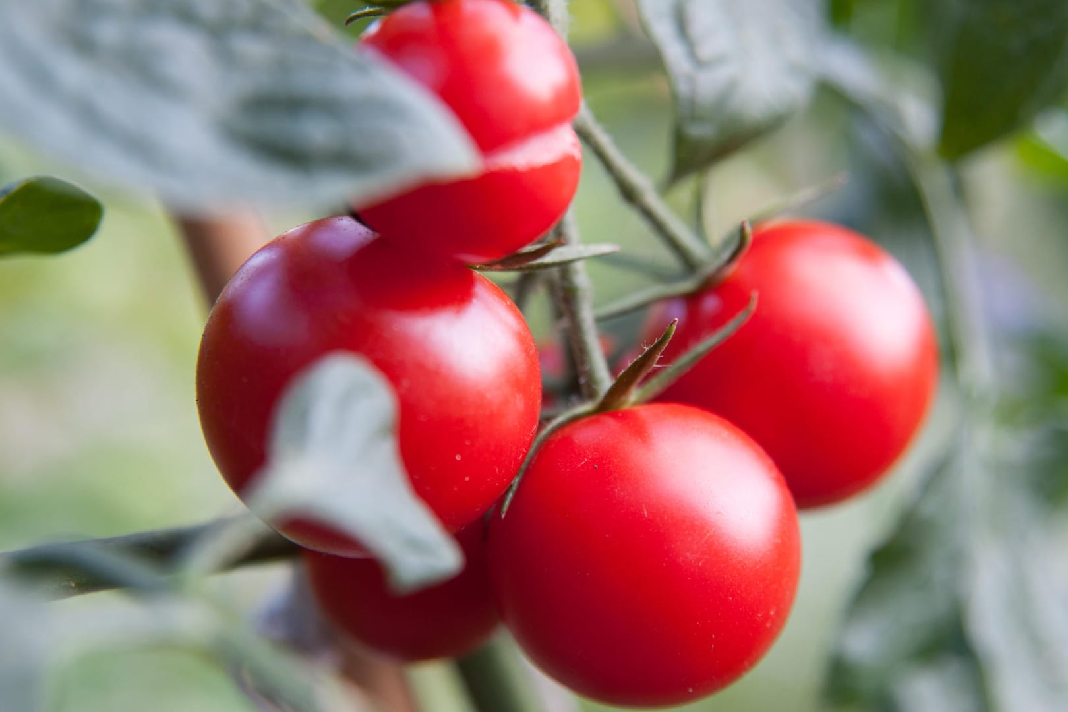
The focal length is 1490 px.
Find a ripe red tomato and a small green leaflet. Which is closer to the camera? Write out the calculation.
Ripe red tomato: pixel (401, 336), depth ≈ 14.6 cm
Small green leaflet: pixel (353, 471), depth ≈ 12.1 cm
Comparison: 12.1 < 14.6
Closer: small green leaflet
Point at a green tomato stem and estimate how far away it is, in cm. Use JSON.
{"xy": [643, 194], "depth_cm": 18.5}
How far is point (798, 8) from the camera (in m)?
0.188
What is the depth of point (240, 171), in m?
0.118
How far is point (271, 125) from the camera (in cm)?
12.1
